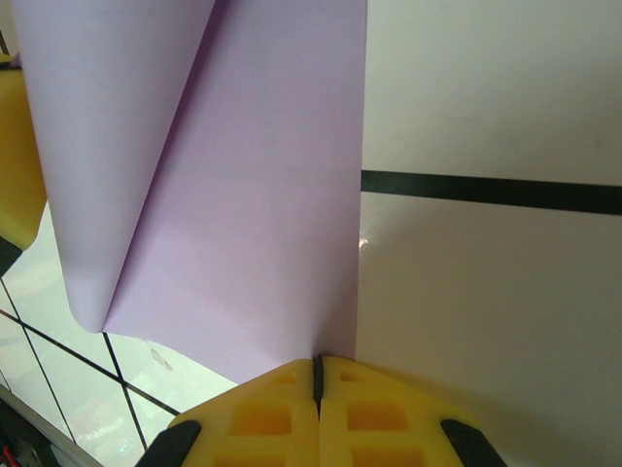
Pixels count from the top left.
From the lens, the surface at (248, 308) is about 10 cm away.
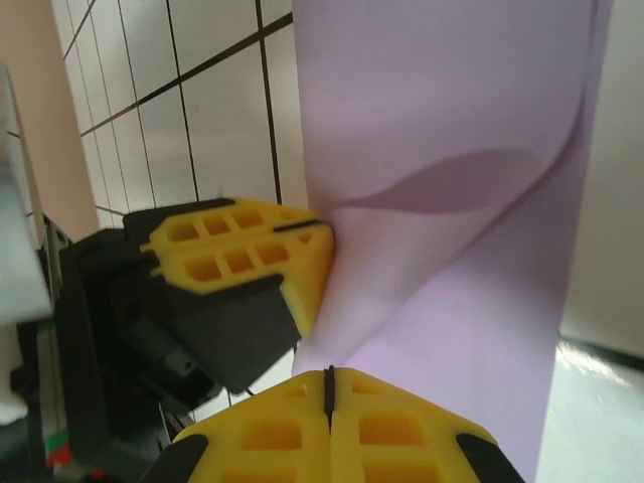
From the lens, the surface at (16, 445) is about 11 cm away.
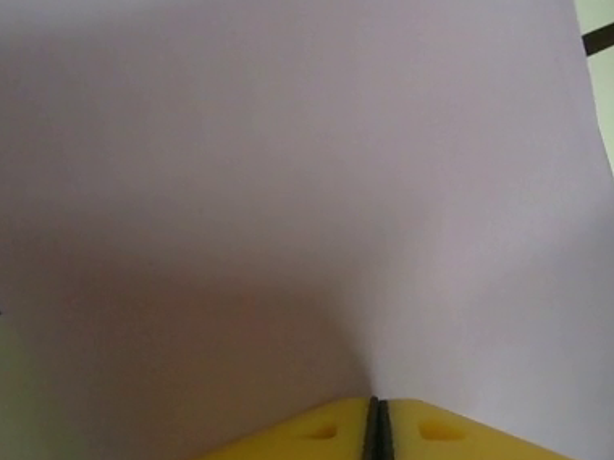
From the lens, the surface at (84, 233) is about 7 cm away.
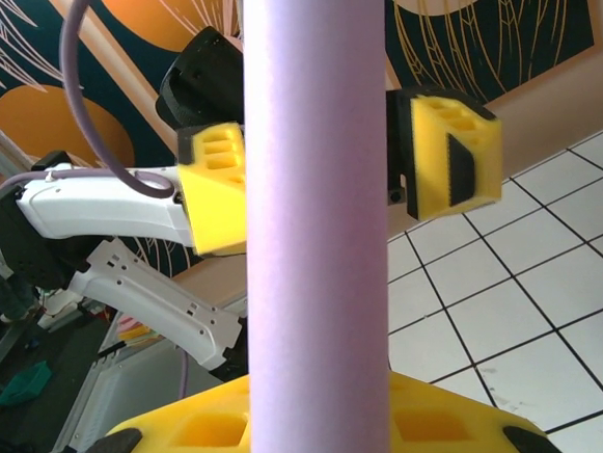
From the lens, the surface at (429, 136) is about 18 cm away.
